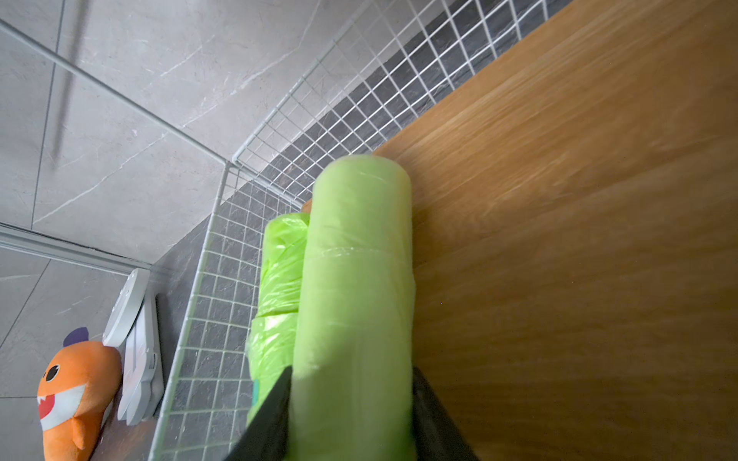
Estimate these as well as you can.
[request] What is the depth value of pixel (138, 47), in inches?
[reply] 10.5
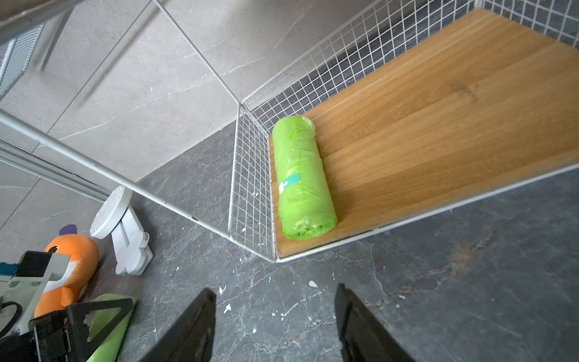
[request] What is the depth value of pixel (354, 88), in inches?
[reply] 10.8
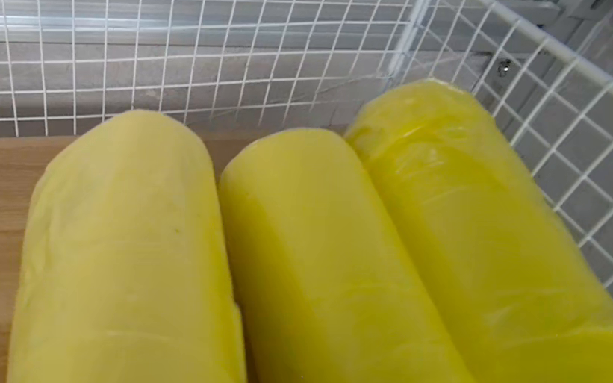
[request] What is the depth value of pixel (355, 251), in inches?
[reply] 5.2
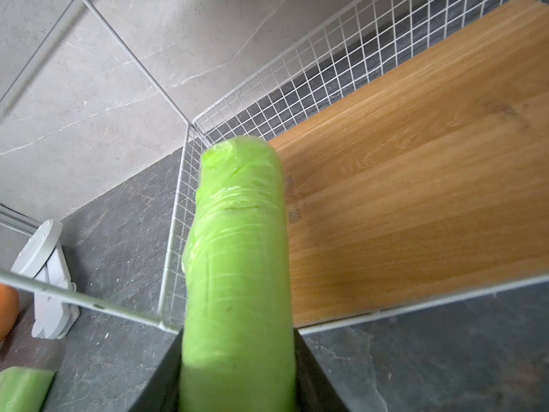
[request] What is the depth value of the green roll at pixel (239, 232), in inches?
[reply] 3.4
